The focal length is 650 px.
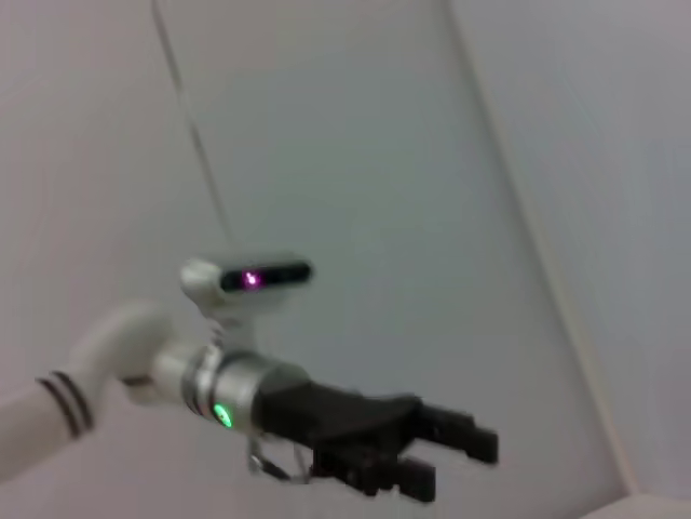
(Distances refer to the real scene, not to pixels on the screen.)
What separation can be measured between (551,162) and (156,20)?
1.791ft

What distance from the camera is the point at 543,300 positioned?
0.93 metres

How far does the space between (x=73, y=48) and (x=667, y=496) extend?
94.6 centimetres

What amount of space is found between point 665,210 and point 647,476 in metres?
0.37

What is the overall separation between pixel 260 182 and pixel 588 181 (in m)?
0.42

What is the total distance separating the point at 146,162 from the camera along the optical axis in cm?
82.7

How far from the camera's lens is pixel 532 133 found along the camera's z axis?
876 mm

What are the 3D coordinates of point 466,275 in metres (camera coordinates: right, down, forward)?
(0.158, 0.019, 0.906)

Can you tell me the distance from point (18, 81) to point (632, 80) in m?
0.72

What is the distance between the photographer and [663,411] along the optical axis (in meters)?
0.81

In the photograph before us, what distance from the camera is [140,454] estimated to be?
2.532 ft

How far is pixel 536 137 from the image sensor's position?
34.36 inches

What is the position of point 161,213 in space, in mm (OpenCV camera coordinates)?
(-240, -60, 821)

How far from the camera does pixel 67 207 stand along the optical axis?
2.618 feet

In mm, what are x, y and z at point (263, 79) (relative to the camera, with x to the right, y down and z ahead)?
(-118, -242, 875)

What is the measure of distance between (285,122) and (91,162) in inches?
9.80

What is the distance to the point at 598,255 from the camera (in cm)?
83.7

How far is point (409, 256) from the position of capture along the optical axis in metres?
0.89
